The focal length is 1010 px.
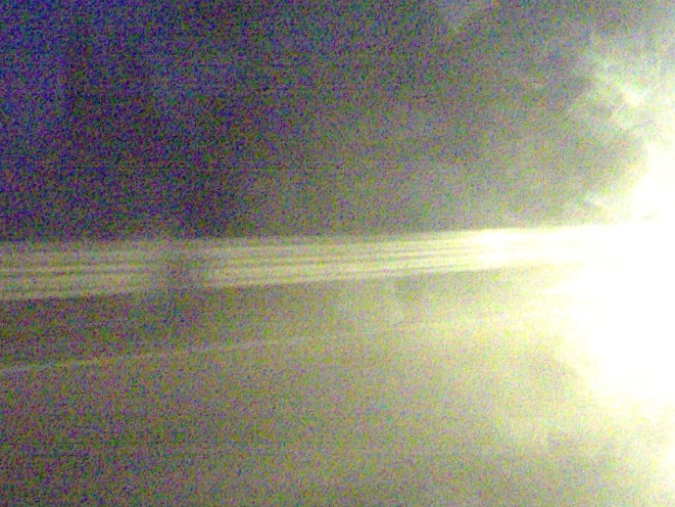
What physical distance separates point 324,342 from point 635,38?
22.1 metres

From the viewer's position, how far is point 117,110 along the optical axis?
122 ft

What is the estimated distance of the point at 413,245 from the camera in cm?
1847

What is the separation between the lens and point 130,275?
46.9ft

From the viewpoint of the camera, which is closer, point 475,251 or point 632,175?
point 475,251

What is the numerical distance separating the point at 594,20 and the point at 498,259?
45.2 ft

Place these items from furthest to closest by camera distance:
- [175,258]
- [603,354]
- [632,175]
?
1. [632,175]
2. [175,258]
3. [603,354]

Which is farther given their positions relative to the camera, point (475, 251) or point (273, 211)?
point (273, 211)

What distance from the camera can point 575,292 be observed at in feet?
63.6

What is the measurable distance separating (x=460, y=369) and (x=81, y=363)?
3.71m

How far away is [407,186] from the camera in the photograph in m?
23.2

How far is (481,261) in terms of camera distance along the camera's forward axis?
779 inches

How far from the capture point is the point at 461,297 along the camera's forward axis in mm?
18414

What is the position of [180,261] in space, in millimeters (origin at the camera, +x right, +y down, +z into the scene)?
(-2309, 107, 14828)

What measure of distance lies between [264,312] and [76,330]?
3.21 metres

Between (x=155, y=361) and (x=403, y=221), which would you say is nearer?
(x=155, y=361)

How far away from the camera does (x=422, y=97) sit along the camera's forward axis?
30950mm

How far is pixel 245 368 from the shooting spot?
9.54 meters

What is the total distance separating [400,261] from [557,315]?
3.87m

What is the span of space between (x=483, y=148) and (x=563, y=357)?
72.1 feet

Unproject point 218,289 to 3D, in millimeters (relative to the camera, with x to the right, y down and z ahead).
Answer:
(-1843, 541, 15573)

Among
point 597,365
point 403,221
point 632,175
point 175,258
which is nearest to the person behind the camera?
point 597,365

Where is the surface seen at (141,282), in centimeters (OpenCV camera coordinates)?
(-282, 40, 1444)
